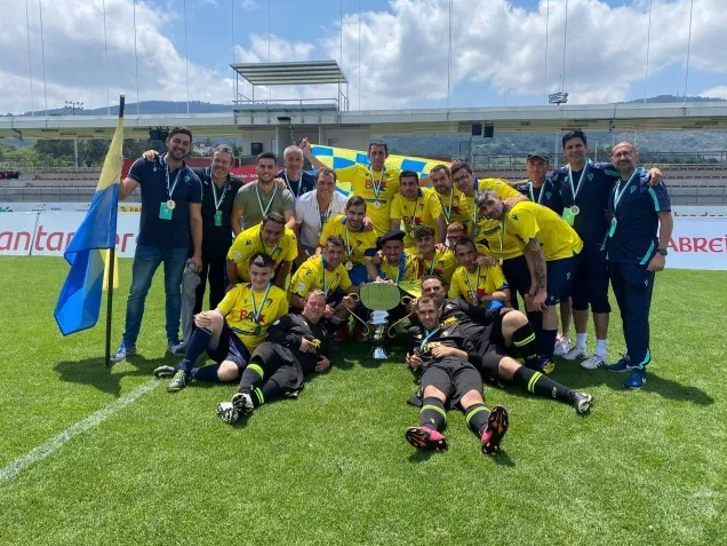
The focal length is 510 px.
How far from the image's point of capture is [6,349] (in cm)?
564

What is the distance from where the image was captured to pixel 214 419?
3.85m

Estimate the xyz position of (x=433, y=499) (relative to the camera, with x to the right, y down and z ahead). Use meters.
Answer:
(0.39, 1.25, 2.84)

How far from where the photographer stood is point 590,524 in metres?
2.65

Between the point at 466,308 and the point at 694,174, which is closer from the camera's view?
the point at 466,308

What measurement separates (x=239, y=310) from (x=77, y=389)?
1531 mm

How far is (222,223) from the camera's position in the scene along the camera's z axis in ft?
19.1

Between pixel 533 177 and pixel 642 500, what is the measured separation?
362 cm

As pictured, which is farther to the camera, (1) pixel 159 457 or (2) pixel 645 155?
(2) pixel 645 155

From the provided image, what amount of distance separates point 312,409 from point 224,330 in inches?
47.3

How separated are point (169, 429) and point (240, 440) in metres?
0.56

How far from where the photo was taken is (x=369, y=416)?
13.0ft

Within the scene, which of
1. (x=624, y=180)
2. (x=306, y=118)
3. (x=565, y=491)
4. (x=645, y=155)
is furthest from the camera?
(x=645, y=155)

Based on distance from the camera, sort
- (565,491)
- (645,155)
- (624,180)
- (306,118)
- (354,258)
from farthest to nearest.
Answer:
(645,155), (306,118), (354,258), (624,180), (565,491)

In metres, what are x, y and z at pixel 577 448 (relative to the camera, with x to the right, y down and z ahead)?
(1.44, 1.17, 3.45)

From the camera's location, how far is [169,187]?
17.5ft

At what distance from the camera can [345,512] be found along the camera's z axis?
2.73 metres

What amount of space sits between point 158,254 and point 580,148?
14.7ft

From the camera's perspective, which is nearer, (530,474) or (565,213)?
(530,474)

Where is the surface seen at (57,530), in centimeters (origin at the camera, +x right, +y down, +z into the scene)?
(-152, 128, 256)

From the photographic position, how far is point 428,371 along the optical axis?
14.0ft

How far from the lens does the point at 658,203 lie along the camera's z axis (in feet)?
15.4

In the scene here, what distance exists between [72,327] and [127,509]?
3085 mm
